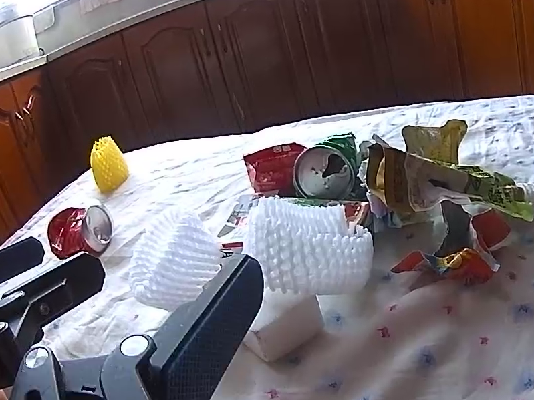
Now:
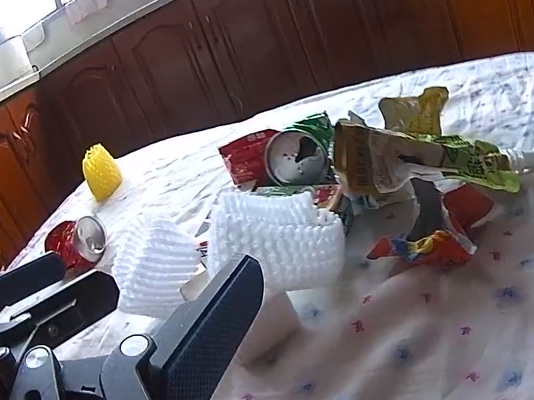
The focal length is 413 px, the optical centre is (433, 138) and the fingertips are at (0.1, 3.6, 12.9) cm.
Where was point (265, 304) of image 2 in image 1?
[288, 308]
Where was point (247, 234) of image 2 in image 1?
[287, 238]
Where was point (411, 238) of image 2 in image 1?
[439, 254]
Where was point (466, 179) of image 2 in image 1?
[491, 206]
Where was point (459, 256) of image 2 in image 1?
[483, 273]
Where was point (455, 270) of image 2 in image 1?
[476, 285]
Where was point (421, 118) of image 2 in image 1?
[441, 148]
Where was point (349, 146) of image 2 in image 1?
[387, 166]
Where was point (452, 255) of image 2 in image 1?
[477, 271]
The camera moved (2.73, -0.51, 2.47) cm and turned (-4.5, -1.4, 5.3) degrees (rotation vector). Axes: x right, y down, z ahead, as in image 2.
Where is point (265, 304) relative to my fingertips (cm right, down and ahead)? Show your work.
Match in image 1: (288, 308)
Lens distortion: too large to triangulate
Depth ≈ 20.3 cm
Right of the camera ≈ -9.4 cm
Down from the camera ≈ 9.3 cm
From the fingertips = (right, down, depth) − fingertips = (-9.4, 9.3, 20.3) − (0.1, 3.6, 12.9) = (-9.5, 5.7, 7.4) cm
Would the fingertips close on that exact spot? no
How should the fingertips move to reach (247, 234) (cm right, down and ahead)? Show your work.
Match in image 1: (287, 238)
Lens distortion: too large to triangulate
Depth ≈ 20.6 cm
Right of the camera ≈ -10.3 cm
Down from the camera ≈ 5.3 cm
From the fingertips = (right, down, depth) − fingertips = (-10.3, 5.3, 20.6) − (0.1, 3.6, 12.9) = (-10.4, 1.7, 7.7) cm
Would the fingertips close on that exact spot? no
